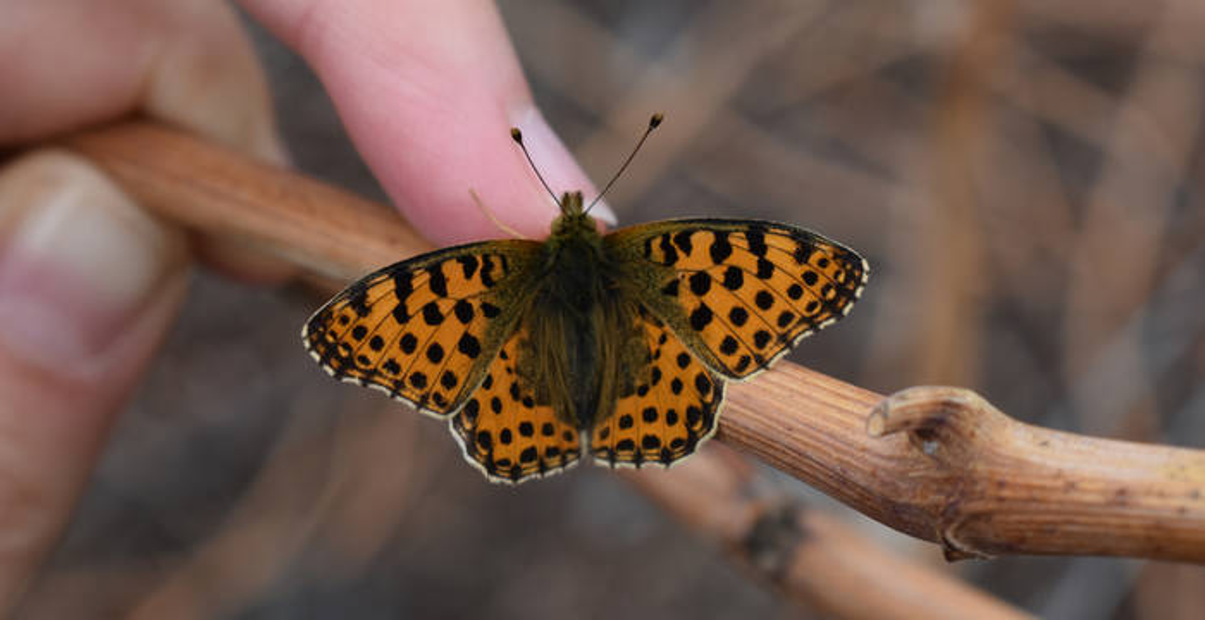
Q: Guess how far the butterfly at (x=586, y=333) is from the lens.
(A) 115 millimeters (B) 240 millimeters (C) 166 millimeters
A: (A)
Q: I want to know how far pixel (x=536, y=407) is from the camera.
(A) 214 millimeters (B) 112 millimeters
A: (B)
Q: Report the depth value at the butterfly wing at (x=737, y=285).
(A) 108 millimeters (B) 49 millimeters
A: (A)
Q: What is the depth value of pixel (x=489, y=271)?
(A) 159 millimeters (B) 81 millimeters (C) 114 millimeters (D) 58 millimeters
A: (C)
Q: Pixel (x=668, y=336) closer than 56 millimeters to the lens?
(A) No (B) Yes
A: (A)
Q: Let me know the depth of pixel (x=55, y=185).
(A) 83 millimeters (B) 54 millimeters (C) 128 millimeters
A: (C)
